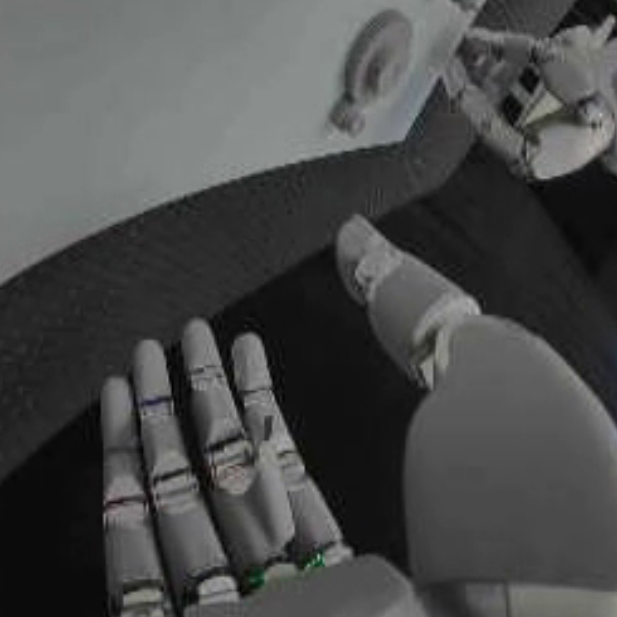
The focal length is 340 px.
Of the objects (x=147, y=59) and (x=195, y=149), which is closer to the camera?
(x=147, y=59)

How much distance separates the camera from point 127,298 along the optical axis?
212 mm

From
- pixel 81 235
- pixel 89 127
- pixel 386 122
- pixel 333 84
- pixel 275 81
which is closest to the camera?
pixel 89 127

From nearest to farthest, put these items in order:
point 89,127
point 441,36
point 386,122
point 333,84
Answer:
1. point 89,127
2. point 333,84
3. point 441,36
4. point 386,122

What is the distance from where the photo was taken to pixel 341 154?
31.1 centimetres

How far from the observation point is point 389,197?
0.517 m

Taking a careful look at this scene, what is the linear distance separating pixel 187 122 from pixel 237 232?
0.116m

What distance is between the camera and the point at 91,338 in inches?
8.03

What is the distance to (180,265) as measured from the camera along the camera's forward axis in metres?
0.238

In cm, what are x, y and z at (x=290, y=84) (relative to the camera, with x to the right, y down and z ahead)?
(-1.3, -10.7, 18.9)

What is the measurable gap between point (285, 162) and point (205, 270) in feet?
0.302

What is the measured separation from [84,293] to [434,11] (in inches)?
11.60

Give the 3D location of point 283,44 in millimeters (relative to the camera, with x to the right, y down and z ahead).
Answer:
(-16, -113, 163)

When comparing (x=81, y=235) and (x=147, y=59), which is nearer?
(x=147, y=59)

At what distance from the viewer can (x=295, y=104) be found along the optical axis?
0.205 m

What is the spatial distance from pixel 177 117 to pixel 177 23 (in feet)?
0.127

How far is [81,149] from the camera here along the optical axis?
0.399 ft

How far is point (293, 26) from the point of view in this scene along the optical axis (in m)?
0.158

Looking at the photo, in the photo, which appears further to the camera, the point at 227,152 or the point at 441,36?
the point at 441,36

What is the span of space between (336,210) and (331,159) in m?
0.090

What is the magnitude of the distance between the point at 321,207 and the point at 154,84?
0.790ft

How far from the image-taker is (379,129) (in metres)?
0.315

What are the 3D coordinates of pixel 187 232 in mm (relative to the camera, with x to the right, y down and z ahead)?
(-82, -42, 222)
